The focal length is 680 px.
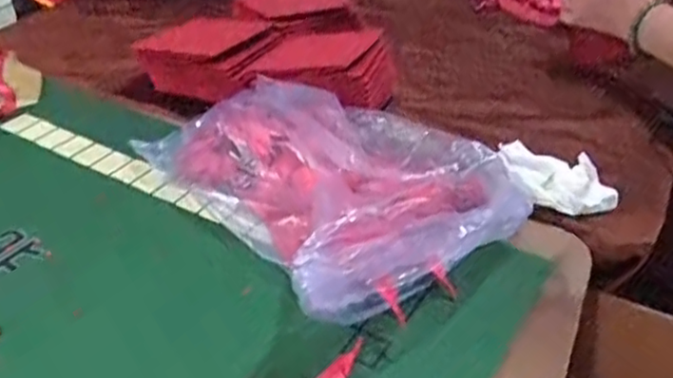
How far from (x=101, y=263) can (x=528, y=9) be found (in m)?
0.82

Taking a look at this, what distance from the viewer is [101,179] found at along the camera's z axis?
0.72 metres

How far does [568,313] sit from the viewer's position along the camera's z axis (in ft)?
1.90

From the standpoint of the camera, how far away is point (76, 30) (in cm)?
101.9

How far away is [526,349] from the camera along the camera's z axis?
52.9 centimetres

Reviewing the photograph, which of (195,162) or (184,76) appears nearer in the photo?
(195,162)

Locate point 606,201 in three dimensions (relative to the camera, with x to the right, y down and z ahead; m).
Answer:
(0.276, 0.013, 0.690)

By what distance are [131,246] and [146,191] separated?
10.5cm

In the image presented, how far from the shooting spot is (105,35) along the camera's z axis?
0.97m

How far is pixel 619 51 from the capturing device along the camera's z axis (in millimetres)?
887

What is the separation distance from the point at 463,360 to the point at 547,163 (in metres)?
0.25

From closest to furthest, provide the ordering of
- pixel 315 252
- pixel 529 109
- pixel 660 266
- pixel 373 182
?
pixel 315 252, pixel 373 182, pixel 529 109, pixel 660 266

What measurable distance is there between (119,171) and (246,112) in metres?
0.15

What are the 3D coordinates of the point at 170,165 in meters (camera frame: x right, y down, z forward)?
(-0.179, -0.025, 0.729)

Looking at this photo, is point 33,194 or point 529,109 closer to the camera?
point 33,194

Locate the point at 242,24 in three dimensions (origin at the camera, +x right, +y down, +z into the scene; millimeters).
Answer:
(-130, -229, 939)

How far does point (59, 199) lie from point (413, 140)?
1.198 ft

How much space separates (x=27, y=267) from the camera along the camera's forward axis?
0.62 m

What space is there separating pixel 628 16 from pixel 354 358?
28.35 inches

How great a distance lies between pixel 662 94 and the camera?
0.85m

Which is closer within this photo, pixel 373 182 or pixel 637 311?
pixel 373 182

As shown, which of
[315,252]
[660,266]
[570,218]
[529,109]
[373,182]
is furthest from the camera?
[660,266]

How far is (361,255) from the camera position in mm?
489
